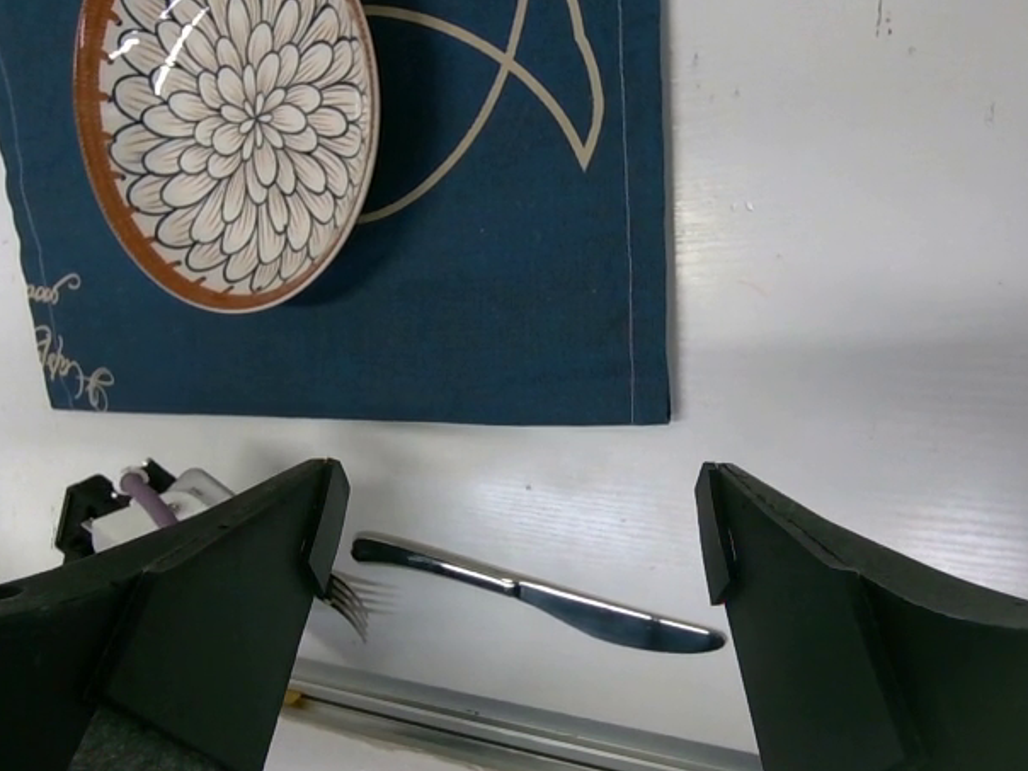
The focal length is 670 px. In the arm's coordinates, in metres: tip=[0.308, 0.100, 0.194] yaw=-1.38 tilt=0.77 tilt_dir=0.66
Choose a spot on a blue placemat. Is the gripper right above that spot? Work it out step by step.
Blue placemat: at (492, 293)
Where the gripper would land: (689, 361)
Gap right in the picture ≈ -0.098 m
Gap up in the picture ≈ 0.028 m
Picture right, in the arm's axes = (cos(yaw), sin(yaw)) = (cos(-1.38), sin(-1.38)) = (0.190, -0.982)
Picture up, in the arm's axes = (-sin(yaw), cos(yaw)) = (0.982, 0.190)
Move = gap right × picture right + gap up × picture up = -0.098 × (0.190, -0.982) + 0.028 × (0.982, 0.190) = (0.009, 0.102) m
Target = tip + move = (0.308, 0.100) + (0.009, 0.102) = (0.317, 0.202) m
Distance to move = √(0.009² + 0.102²) = 0.102 m
Lined up (within 0.02 m)? 0.102 ≥ 0.02, so no
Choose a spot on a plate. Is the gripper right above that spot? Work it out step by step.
Plate: at (228, 97)
Where the gripper would land: (689, 361)
Gap right in the picture ≈ -0.256 m
Gap up in the picture ≈ 0.133 m
Picture right, in the arm's axes = (cos(yaw), sin(yaw)) = (cos(-1.38), sin(-1.38)) = (0.190, -0.982)
Picture up, in the arm's axes = (-sin(yaw), cos(yaw)) = (0.982, 0.190)
Move = gap right × picture right + gap up × picture up = -0.256 × (0.190, -0.982) + 0.133 × (0.982, 0.190) = (0.082, 0.277) m
Target = tip + move = (0.308, 0.100) + (0.082, 0.277) = (0.390, 0.377) m
Distance to move = √(0.082² + 0.277²) = 0.289 m
Lined up (within 0.02 m)? 0.289 ≥ 0.02, so no
